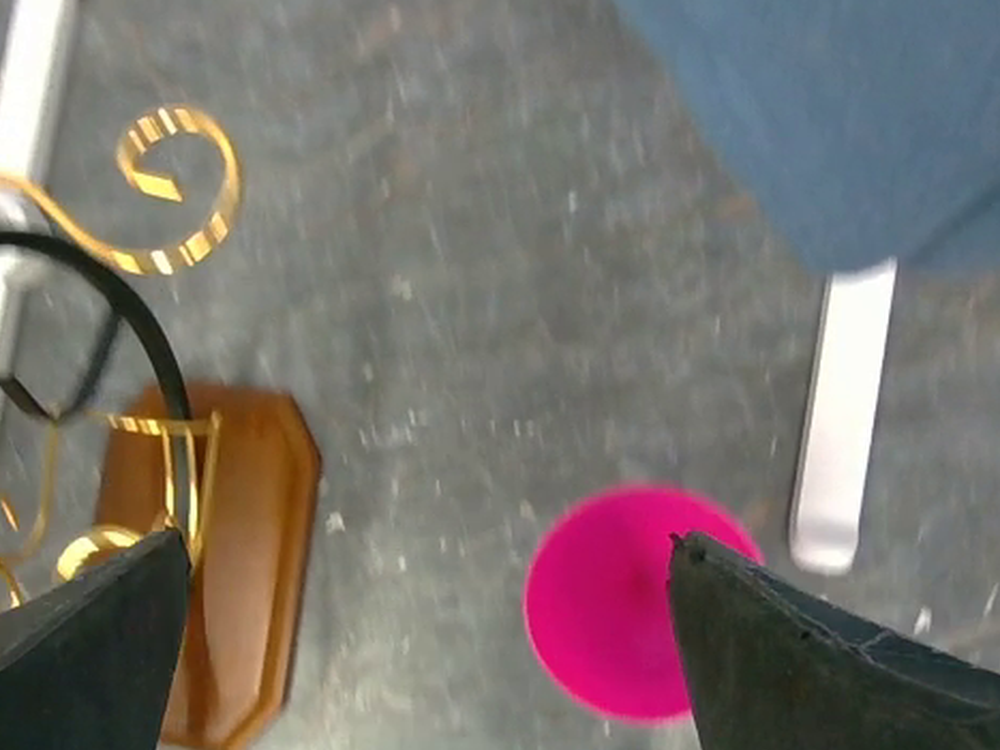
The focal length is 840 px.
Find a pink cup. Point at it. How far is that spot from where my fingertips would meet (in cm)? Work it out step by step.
Where the fingertips would meet: pixel (424, 560), depth: about 14.9 cm
Pink cup: pixel (598, 618), depth: about 29.3 cm
Ahead = object depth - fingertip depth = 29.3 - 14.9 = 14.4 cm
Right of the fingertips: about 5.9 cm
Down from the fingertips: about 3.7 cm
Total distance = sqrt(ahead^2 + right^2 + down^2) = sqrt(14.4^2 + 5.9^2 + 3.7^2) = 16.0 cm
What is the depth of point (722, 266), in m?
0.453
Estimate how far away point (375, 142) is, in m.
0.500
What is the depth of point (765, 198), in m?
0.285
